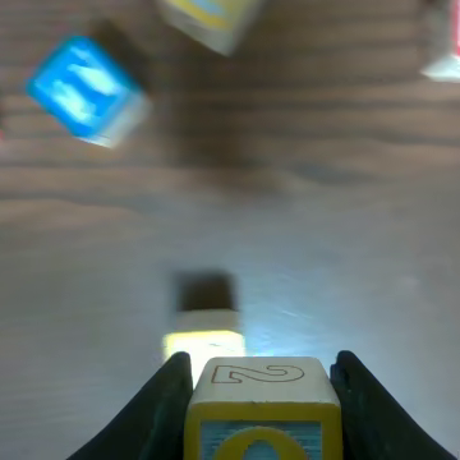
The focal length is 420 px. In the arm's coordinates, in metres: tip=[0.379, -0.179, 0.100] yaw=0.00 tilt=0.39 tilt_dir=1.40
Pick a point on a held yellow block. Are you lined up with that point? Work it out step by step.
Held yellow block: pixel (262, 412)
Where the gripper would land: (252, 377)
Offset right in the picture ≈ 0.001 m
Offset up in the picture ≈ 0.004 m
Picture right, in the arm's axes = (cos(yaw), sin(yaw)) = (cos(0.00), sin(0.00)) = (1.000, 0.000)
Picture up, in the arm's axes = (-sin(yaw), cos(yaw)) = (0.000, 1.000)
Move = offset right × picture right + offset up × picture up = 0.001 × (1.000, 0.000) + 0.004 × (0.000, 1.000) = (0.001, 0.004) m
Goal = tip + move = (0.379, -0.179) + (0.001, 0.004) = (0.380, -0.175) m
Distance to move = √(0.001² + 0.004²) = 0.004 m
Lined up (within 0.02 m)? 0.004 < 0.02, so yes
